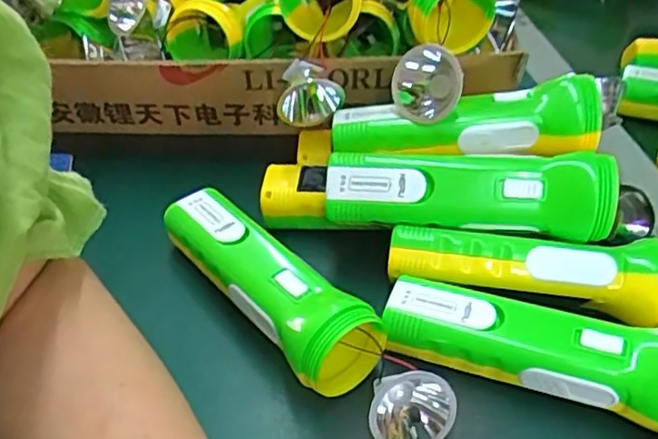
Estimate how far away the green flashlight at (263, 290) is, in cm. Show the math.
Endpoints: (195, 190), (367, 377)
True size ~ 15.0 cm
Size in the image = sqrt((367 - 195)**2 + (377 - 190)**2) = 254 px
Focal length ~ 640 px
Depth = focal length * true size / size in the image = 640 * 15.0 / 254 = 37.8 cm
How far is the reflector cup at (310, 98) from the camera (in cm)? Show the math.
Endpoints: (305, 59), (305, 128)
True size ~ 4.7 cm
Size in the image = 128 - 59 = 69 px
Depth = focal length * true size / size in the image = 640 * 4.7 / 69 = 43.6 cm
